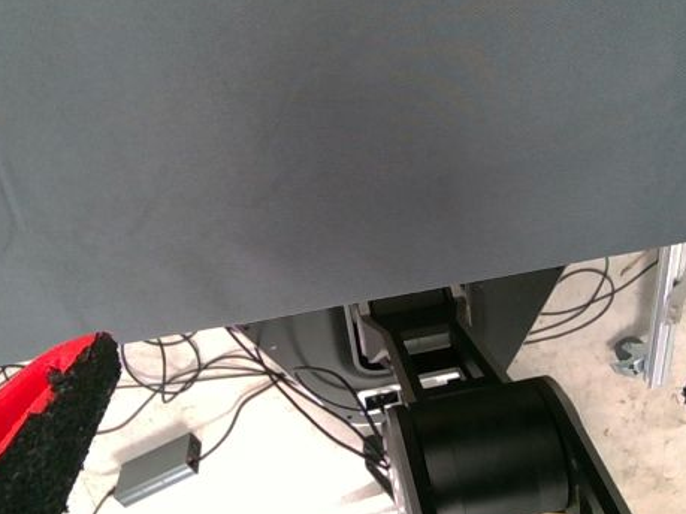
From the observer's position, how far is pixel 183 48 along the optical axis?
205mm

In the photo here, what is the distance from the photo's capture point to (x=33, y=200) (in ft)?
0.742

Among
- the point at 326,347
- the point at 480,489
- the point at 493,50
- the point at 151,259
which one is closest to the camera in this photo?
the point at 493,50

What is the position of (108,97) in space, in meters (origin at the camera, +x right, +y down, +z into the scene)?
(-0.086, -0.058, 0.210)

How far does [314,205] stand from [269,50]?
65 millimetres

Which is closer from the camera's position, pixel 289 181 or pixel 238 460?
pixel 289 181

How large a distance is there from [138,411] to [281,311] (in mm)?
1277

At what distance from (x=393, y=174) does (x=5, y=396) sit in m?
0.184

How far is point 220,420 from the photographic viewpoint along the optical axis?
1442 mm

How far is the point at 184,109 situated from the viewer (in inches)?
8.49

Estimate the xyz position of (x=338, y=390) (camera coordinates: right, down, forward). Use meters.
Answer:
(-0.007, 0.226, 0.999)

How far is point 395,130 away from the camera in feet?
0.755

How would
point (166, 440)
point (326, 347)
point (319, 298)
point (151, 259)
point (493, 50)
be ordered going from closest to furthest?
point (493, 50)
point (151, 259)
point (319, 298)
point (326, 347)
point (166, 440)

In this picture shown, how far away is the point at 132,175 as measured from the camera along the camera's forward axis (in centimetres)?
22.6

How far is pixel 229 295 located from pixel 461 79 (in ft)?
0.438

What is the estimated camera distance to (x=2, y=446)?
7.0 cm

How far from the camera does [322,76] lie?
21.6 centimetres

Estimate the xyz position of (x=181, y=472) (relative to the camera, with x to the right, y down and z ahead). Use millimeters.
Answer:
(-384, 514, 1413)

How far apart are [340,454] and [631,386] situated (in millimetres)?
781

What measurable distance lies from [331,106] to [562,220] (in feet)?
0.389

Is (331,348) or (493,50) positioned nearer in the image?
(493,50)

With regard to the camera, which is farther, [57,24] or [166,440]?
[166,440]

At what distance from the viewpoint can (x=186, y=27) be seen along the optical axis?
7.92 inches
